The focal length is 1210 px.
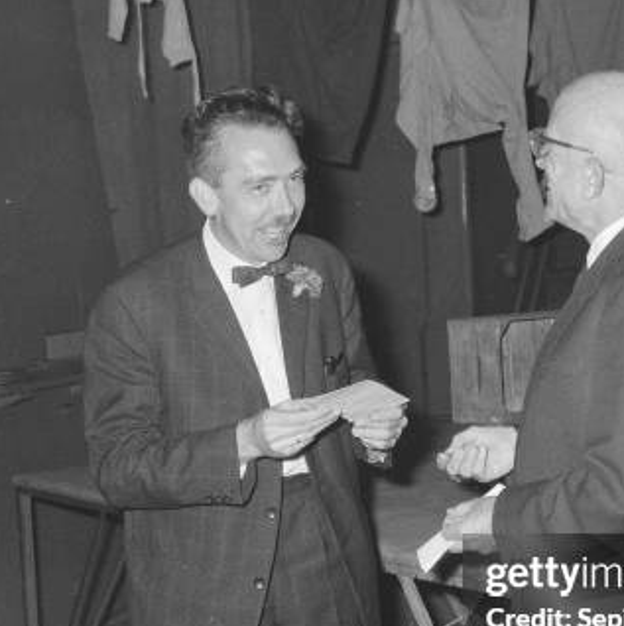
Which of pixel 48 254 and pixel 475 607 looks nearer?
pixel 475 607

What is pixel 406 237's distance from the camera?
27.0ft

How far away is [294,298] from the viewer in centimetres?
269

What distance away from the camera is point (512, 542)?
2.02m

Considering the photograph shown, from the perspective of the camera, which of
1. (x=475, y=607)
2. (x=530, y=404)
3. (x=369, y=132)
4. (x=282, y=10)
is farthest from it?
(x=369, y=132)

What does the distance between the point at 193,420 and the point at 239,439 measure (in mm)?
197

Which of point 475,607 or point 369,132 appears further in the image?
point 369,132

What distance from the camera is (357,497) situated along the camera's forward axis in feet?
8.88

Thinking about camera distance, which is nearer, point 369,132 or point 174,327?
point 174,327

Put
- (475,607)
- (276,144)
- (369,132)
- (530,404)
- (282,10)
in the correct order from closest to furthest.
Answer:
(530,404), (276,144), (475,607), (282,10), (369,132)

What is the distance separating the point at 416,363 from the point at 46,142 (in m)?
3.26

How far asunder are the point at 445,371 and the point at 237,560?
5.87m

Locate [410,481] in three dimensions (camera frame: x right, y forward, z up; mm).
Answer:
(318, 3886, -544)

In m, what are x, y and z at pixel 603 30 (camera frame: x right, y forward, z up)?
(1.66, 6.98, 1.61)

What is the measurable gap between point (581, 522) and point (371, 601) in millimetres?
872

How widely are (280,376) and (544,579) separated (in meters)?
0.85

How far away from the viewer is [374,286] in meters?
8.01

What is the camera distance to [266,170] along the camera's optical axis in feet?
8.30

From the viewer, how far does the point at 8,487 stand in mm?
5634

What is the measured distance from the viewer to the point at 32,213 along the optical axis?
19.6 ft

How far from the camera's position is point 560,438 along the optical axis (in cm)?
202

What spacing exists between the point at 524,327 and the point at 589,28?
3382 mm

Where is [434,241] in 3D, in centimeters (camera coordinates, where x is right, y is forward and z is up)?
(84, 837, 49)
